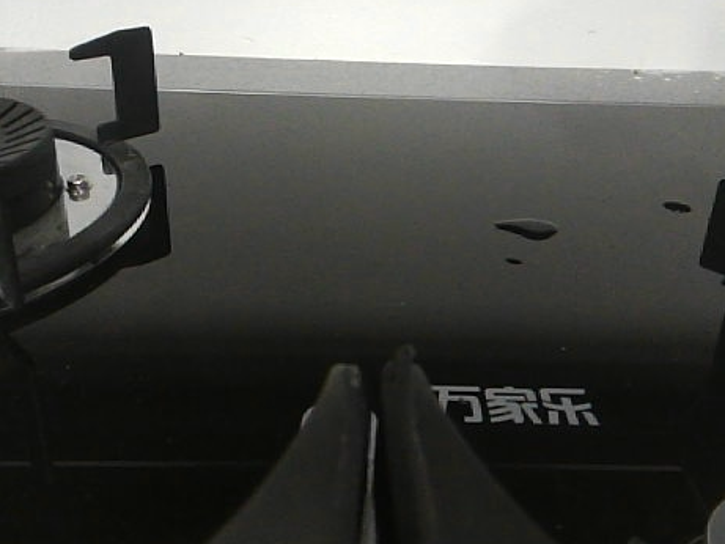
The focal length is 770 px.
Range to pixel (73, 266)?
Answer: 27.9 cm
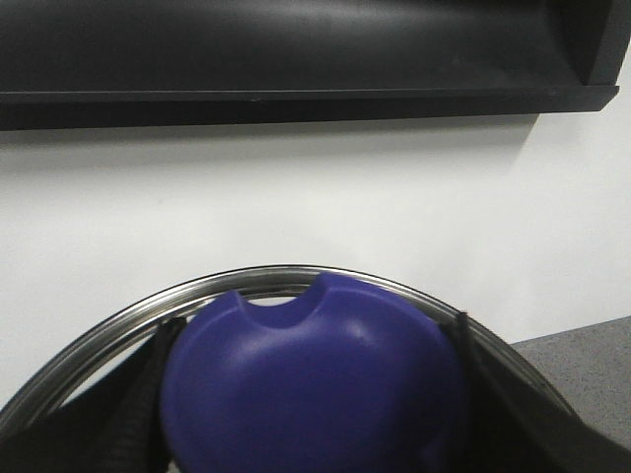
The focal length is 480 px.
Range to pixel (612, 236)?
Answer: 60.3 cm
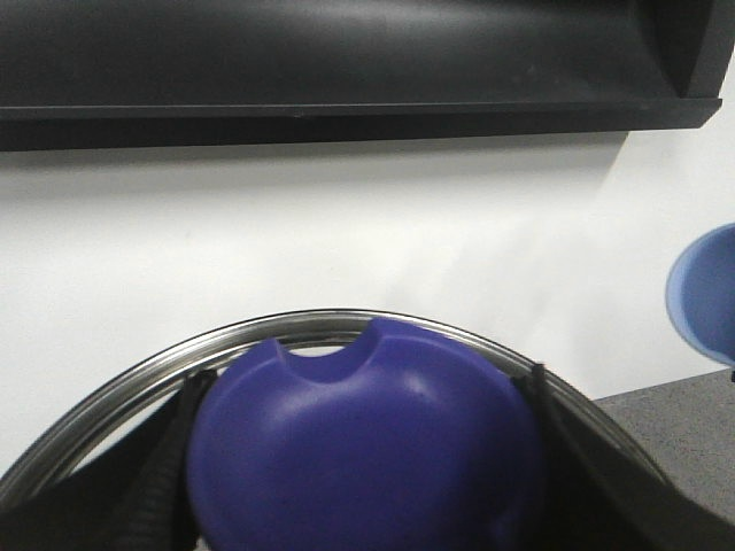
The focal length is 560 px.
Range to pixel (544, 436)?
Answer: 10.4 cm
